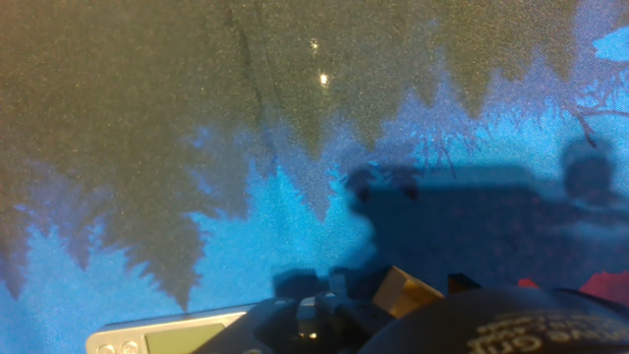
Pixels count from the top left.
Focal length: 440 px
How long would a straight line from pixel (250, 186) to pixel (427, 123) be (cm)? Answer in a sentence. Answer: The real-world distance between pixel (250, 186) and pixel (427, 123) is approximately 9.7 centimeters.
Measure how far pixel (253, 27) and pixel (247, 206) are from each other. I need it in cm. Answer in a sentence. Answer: The estimated distance from pixel (247, 206) to pixel (253, 27) is 9.1 centimeters.
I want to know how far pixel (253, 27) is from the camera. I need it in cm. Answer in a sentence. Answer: Pixel (253, 27) appears at a camera distance of 22.2 centimeters.
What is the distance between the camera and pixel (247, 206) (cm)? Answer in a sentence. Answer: The depth of pixel (247, 206) is 23.4 centimeters.
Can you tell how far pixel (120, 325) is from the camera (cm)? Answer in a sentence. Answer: In this image, the depth of pixel (120, 325) is roughly 24.1 centimeters.
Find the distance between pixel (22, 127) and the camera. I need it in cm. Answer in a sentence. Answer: The camera sees pixel (22, 127) at a depth of 23.2 centimeters.
